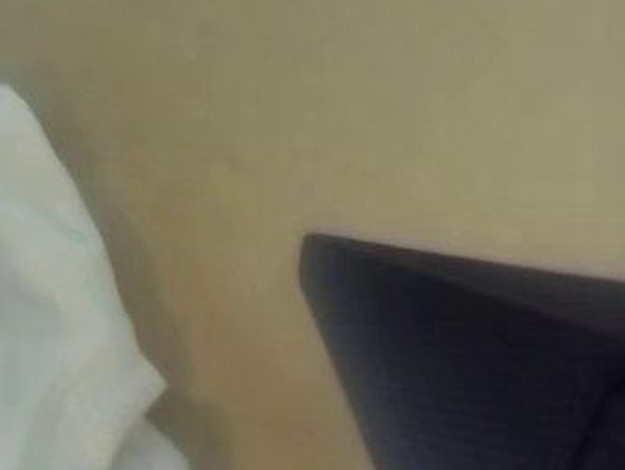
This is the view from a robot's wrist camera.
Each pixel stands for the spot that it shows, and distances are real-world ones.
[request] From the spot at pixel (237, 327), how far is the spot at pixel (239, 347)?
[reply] 0.8cm
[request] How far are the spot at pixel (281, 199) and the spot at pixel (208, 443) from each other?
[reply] 10.4cm
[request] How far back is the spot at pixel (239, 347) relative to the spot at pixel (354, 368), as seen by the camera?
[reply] 14.8cm
